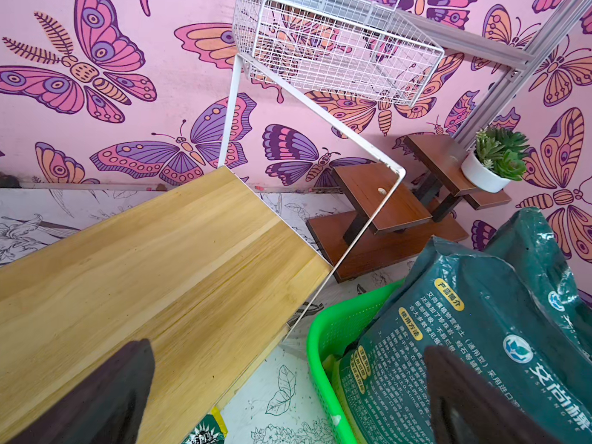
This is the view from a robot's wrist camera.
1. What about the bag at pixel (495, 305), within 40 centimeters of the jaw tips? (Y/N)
Y.
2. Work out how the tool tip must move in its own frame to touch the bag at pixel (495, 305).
17.1 centimeters right, 9.3 centimeters down, 11.0 centimeters forward.
